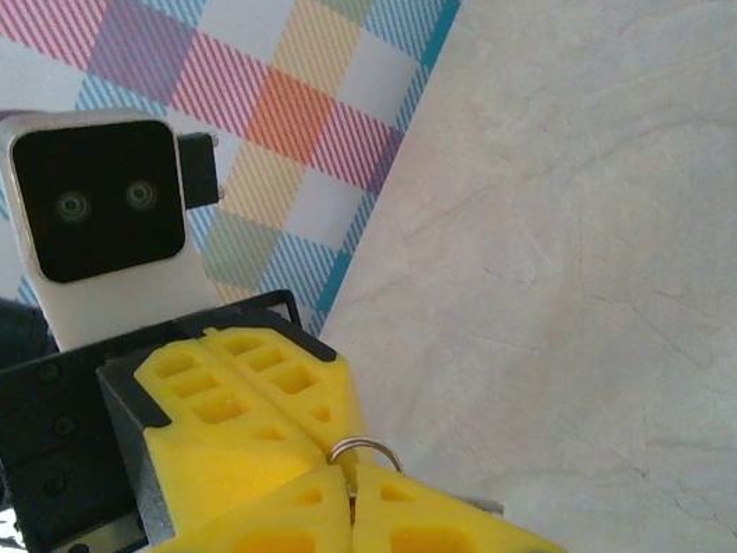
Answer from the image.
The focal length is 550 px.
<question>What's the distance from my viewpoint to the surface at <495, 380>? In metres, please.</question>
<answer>0.423</answer>
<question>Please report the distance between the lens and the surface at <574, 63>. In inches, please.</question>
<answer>17.7</answer>
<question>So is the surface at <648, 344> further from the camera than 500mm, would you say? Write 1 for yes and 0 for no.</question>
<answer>0</answer>
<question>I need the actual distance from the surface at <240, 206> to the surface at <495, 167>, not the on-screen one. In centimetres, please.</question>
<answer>31.7</answer>
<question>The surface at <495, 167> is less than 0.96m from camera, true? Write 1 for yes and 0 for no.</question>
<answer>1</answer>
